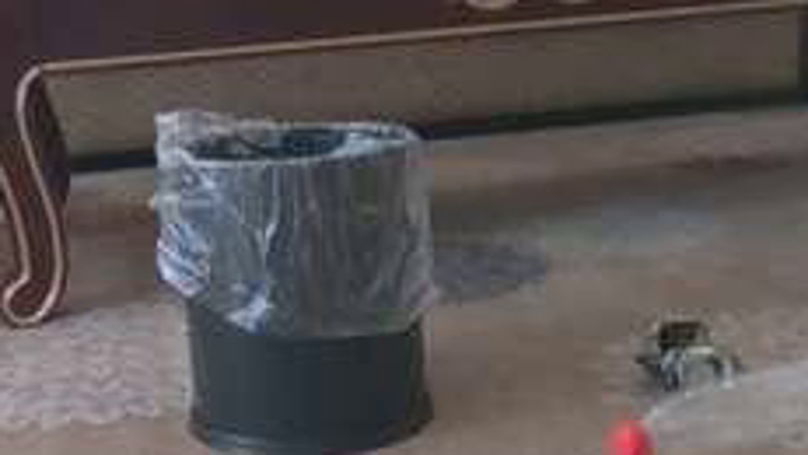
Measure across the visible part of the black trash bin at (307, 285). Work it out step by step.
Physical size ~ 22.1 cm
Opposite edges: (173, 285), (431, 285)
Size in the image = 431 - 173 = 258 px
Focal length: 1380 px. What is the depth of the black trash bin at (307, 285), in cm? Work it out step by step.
Depth = focal length * physical size / size in the image = 1380 * 22.1 / 258 = 118.2 cm
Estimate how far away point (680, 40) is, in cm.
284.9
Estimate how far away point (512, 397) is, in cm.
129.6
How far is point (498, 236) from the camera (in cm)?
196.1
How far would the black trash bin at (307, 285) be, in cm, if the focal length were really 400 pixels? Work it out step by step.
Depth = focal length * physical size / size in the image = 400 * 22.1 / 258 = 34.3 cm
